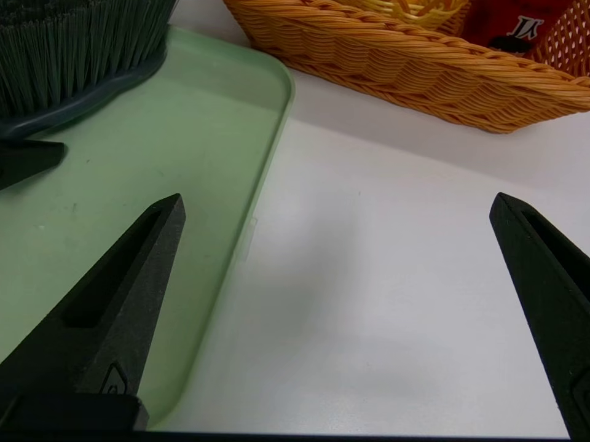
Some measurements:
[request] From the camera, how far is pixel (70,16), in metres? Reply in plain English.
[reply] Pixel (70,16) appears at a camera distance of 0.217 metres.
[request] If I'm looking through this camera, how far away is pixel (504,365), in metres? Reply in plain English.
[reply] The distance between the lens and pixel (504,365) is 0.243 metres.
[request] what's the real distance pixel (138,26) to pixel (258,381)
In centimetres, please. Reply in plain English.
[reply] Pixel (138,26) and pixel (258,381) are 23.1 centimetres apart.
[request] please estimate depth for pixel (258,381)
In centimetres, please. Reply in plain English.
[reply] The depth of pixel (258,381) is 22.5 centimetres.
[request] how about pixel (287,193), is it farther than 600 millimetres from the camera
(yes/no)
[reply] no
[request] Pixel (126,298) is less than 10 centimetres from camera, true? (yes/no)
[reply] yes
